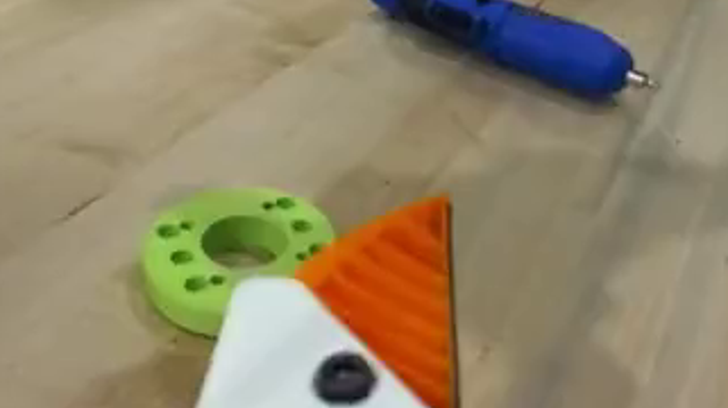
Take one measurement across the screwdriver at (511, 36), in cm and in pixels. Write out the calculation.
Real span ~ 4.3 cm
Endpoints: (503, 64), (522, 6)
Apparent span = sqrt((522 - 503)**2 + (64 - 6)**2) = 61 px
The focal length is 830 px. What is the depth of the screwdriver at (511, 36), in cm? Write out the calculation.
Depth = focal length * real span / apparent span = 830 * 4.3 / 61 = 58.5 cm
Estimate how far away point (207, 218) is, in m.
0.393
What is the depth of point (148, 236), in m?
0.377
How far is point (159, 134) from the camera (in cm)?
47.6
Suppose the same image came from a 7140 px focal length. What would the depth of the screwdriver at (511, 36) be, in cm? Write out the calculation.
Depth = focal length * real span / apparent span = 7140 * 4.3 / 61 = 503.3 cm
